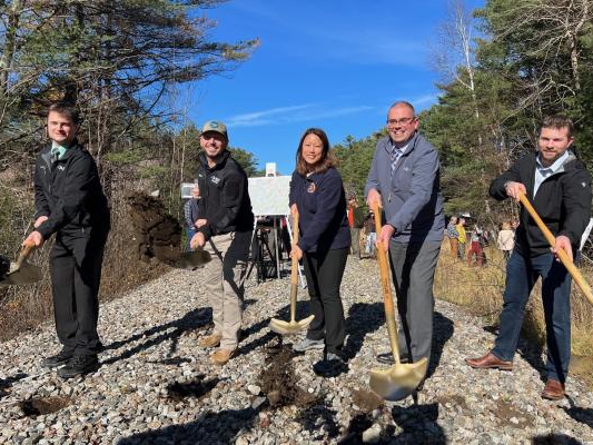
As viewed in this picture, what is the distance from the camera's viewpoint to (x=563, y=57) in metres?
18.8

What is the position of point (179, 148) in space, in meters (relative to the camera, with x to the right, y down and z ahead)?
(-3.83, -2.42, 15.70)

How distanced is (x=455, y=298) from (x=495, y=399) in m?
3.89

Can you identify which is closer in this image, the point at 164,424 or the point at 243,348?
the point at 164,424

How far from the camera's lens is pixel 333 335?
413 cm

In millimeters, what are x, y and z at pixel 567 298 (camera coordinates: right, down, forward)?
(1948, 547, 3407)

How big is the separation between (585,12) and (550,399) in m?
13.2

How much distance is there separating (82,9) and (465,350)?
11201 mm

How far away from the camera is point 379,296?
7.41 m

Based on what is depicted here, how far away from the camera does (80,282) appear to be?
3961mm

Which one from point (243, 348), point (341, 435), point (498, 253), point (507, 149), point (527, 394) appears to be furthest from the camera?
point (507, 149)

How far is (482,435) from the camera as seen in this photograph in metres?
3.01

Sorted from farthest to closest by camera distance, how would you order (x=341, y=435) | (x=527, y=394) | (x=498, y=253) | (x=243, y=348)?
(x=498, y=253) > (x=243, y=348) > (x=527, y=394) > (x=341, y=435)

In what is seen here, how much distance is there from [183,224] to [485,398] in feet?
41.5

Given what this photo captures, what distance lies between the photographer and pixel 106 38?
10325mm

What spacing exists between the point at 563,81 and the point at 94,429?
65.8 ft

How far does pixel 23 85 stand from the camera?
9142 millimetres

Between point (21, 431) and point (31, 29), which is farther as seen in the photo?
point (31, 29)

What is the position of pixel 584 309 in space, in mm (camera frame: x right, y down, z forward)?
(3012, 913, 4960)

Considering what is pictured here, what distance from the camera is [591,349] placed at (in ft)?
14.5

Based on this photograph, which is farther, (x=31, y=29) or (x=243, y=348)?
(x=31, y=29)

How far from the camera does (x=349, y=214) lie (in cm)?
1434

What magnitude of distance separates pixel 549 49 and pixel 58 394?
55.7 ft
